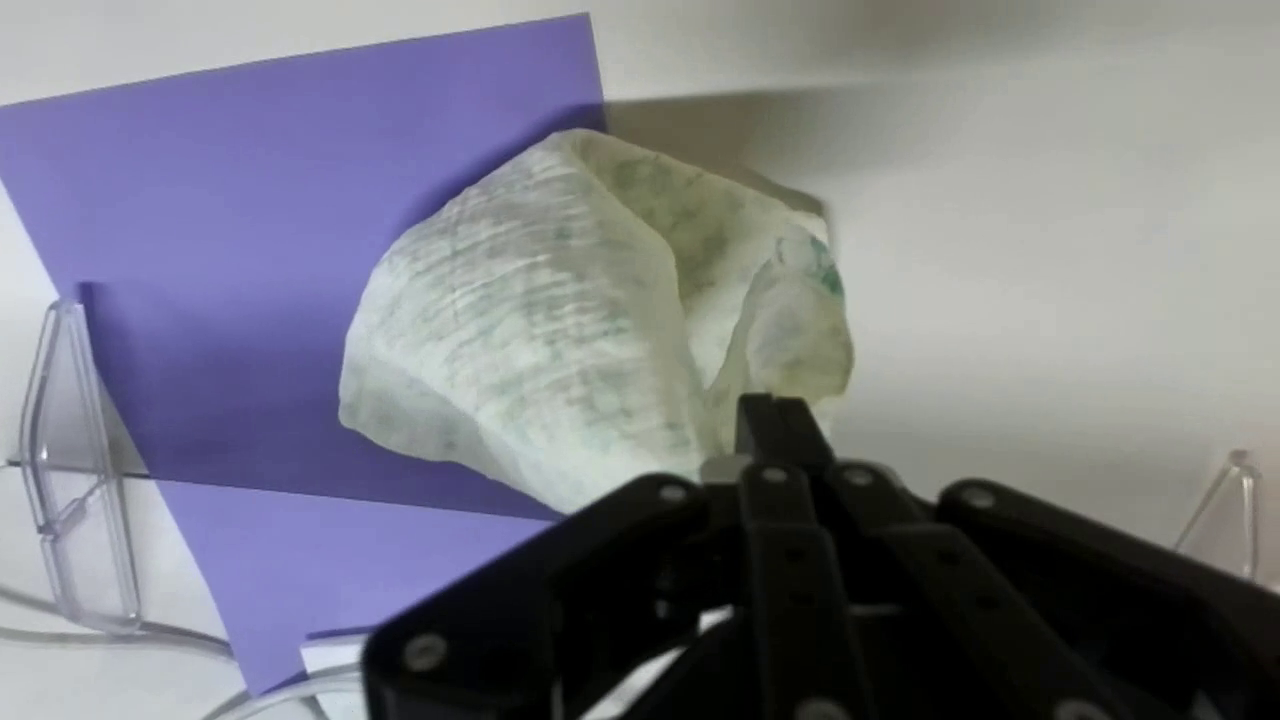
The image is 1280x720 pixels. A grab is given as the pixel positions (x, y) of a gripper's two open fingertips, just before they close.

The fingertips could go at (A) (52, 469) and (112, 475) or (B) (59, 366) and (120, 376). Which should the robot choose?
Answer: A

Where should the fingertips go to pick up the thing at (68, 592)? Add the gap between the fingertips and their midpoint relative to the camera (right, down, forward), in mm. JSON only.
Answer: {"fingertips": [[11, 534], [132, 509]], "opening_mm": 62, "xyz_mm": [-283, 78, 364]}

